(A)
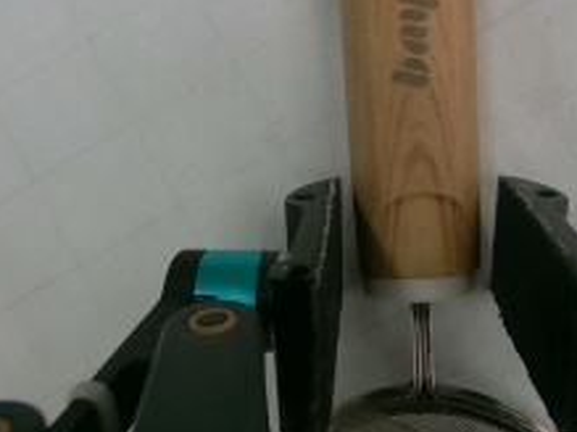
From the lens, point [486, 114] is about 10.2 cm away.
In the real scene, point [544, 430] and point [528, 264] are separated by 2.8 cm, point to point.
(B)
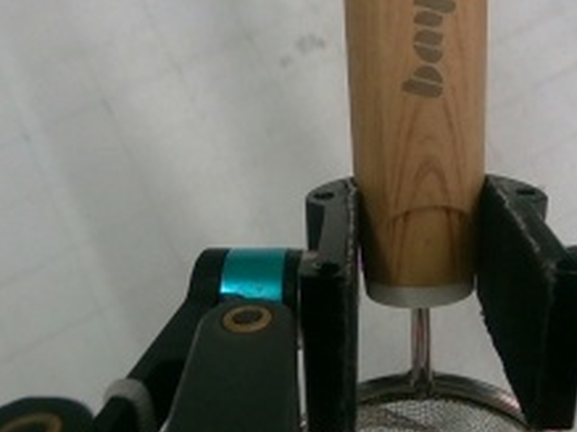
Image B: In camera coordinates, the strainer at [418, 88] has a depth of 8.2 cm.
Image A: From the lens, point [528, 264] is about 7.3 cm away.
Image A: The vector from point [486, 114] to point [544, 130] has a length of 1.1 cm.
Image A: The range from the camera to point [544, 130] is 10.0 cm.
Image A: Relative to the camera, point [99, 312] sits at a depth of 11.6 cm.
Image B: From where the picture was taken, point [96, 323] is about 15.6 cm away.
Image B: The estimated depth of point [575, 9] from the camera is 17.5 cm.
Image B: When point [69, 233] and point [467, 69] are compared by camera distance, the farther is point [69, 233].
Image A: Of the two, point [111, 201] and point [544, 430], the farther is point [111, 201].
